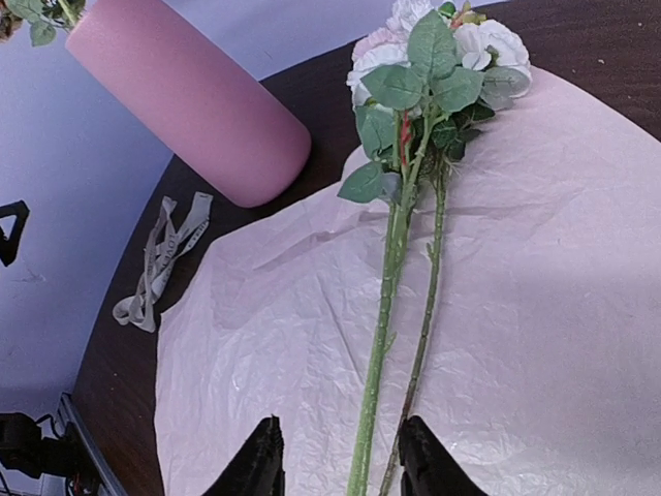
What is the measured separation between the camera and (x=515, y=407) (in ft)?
0.531

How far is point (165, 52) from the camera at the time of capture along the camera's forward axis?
241 millimetres

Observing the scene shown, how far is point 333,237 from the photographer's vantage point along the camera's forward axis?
285 mm

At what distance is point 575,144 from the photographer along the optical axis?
208 mm

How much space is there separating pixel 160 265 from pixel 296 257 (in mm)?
282

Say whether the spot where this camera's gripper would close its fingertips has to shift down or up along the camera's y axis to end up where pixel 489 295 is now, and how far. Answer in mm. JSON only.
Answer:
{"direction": "up", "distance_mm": 24}

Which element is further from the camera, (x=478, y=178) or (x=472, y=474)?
(x=478, y=178)

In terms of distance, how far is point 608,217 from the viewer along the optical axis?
175 mm

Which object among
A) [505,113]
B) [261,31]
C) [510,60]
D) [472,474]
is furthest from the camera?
[261,31]

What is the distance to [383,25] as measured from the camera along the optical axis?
1.467ft

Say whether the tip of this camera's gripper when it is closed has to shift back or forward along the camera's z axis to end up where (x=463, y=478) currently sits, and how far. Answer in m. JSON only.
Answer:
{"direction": "back", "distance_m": 0.034}

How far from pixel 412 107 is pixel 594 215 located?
142mm

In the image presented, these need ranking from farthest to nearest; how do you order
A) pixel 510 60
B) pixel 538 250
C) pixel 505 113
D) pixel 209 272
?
pixel 209 272 → pixel 505 113 → pixel 510 60 → pixel 538 250

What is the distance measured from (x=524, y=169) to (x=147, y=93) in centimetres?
31.1

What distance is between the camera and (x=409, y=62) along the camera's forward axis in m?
0.227

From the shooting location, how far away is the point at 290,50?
21.28 inches

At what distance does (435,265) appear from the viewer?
0.742 ft

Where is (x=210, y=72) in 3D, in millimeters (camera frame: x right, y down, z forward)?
(-111, -153, 272)

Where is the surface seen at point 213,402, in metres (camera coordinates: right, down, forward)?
(-0.109, 0.140, 0.280)

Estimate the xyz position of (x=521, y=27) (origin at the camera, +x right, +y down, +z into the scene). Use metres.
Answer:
(0.205, -0.241, 0.297)

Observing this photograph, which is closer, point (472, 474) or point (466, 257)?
point (472, 474)

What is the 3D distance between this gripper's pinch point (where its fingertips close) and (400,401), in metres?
0.123

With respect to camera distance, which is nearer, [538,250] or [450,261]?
[538,250]

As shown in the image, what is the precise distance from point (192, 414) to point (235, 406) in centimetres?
7.0

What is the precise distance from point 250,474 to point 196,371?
0.920ft

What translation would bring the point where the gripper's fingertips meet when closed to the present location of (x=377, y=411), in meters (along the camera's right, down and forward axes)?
(0.025, 0.051, 0.114)

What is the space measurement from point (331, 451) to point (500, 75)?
0.977 ft
